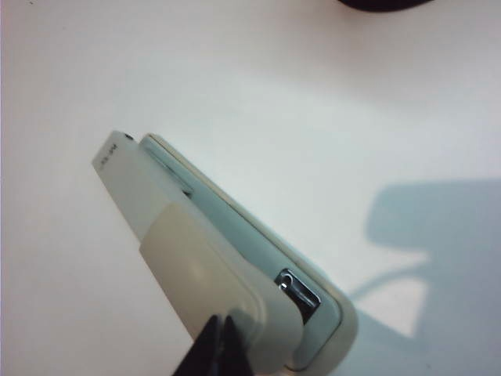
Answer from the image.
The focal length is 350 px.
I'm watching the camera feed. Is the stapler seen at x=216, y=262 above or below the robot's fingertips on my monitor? above
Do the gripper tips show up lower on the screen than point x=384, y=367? no
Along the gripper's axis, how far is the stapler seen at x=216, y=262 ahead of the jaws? 26 mm
